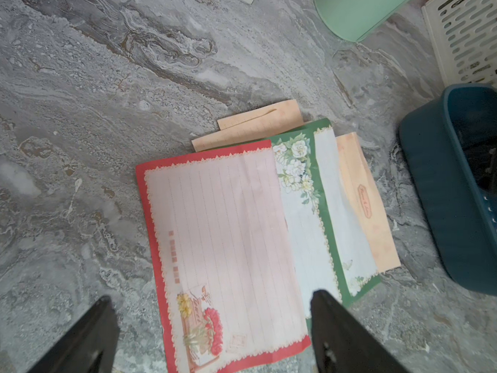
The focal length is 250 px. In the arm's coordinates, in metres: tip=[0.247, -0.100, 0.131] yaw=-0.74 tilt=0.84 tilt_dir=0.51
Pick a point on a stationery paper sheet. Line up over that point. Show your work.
Stationery paper sheet: pixel (233, 324)
Spot straight below the gripper: (164, 273)
Gap right in the picture ~ 0.060 m
Gap up in the picture ~ -0.040 m
Picture right, in the arm's axes = (cos(yaw), sin(yaw)) = (cos(-0.74), sin(-0.74)) = (0.738, -0.674)
Picture up, in the arm's axes = (-sin(yaw), cos(yaw)) = (0.674, 0.738)
Move = gap right * picture right + gap up * picture up = 0.060 * (0.738, -0.674) + (-0.040) * (0.674, 0.738) = (0.017, -0.070) m
Target = tip + move = (0.247, -0.100) + (0.017, -0.070) = (0.264, -0.170) m
Distance to move = sqrt(0.017**2 + (-0.070)**2) = 0.072 m
Lined up already (within 0.02 m)? 0.072 >= 0.02, so no
